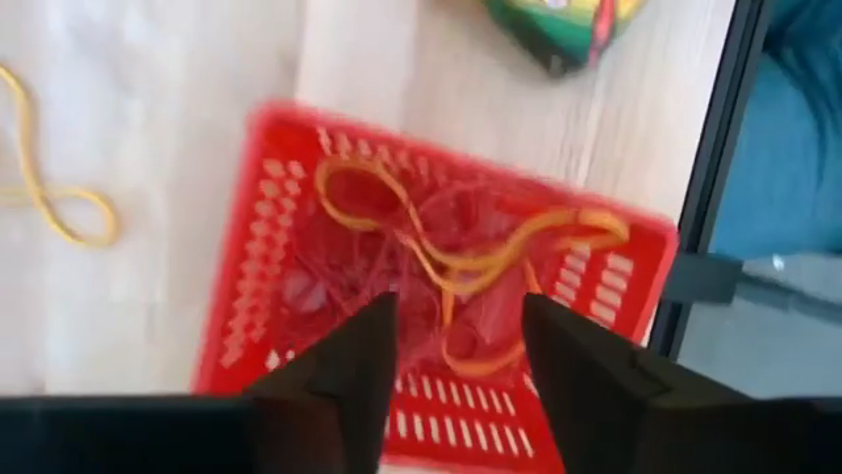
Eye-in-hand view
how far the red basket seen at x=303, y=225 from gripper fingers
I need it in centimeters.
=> 10.1
